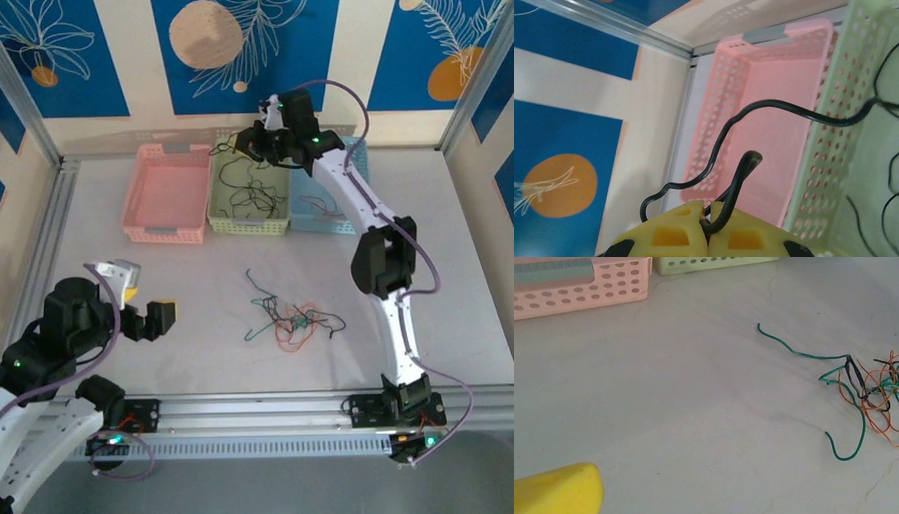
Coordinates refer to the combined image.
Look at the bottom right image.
Question: In a straight line, how far is the knot at (881,386) from the fingertips? Tell me briefly.
Answer: The straight-line distance between the gripper tips and the knot at (881,386) is 0.365 meters.

